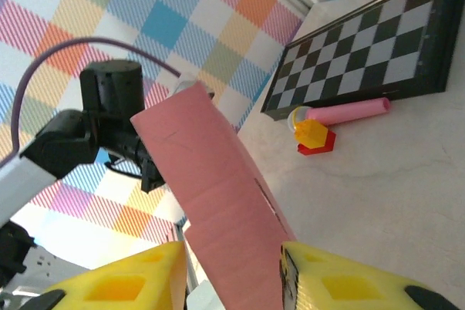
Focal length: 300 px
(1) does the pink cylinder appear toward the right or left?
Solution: right
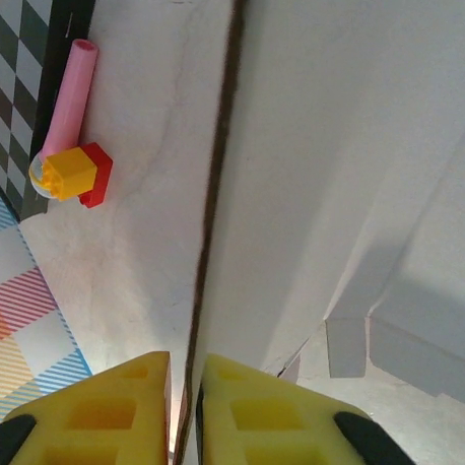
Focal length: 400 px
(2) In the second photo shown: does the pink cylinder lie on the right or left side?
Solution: left
